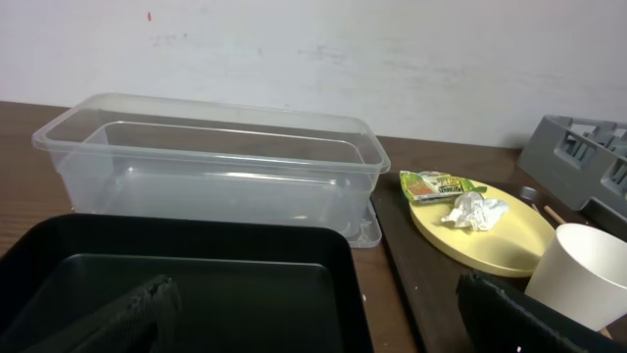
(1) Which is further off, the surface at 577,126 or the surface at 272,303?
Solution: The surface at 577,126.
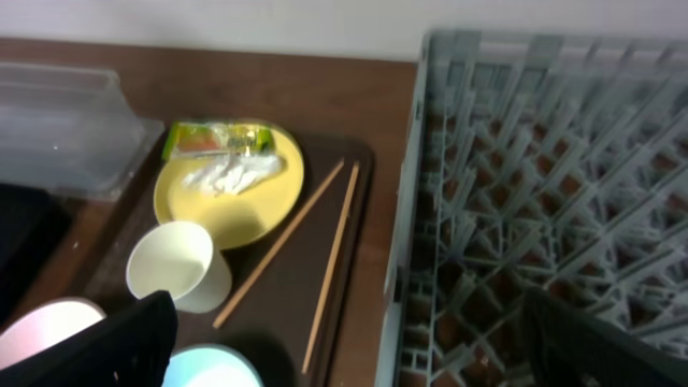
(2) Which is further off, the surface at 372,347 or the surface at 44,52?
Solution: The surface at 44,52.
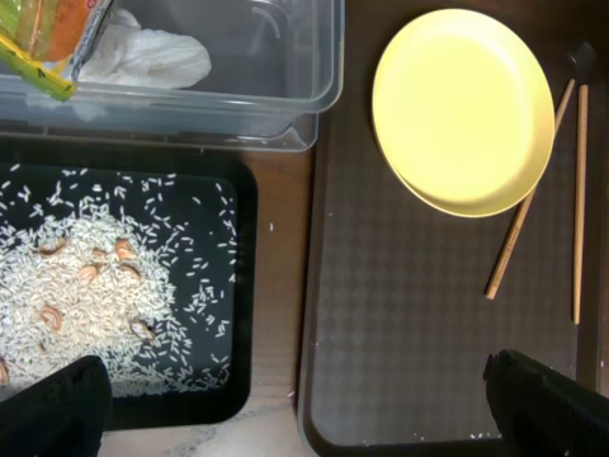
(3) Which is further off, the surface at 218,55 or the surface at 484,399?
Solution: The surface at 484,399.
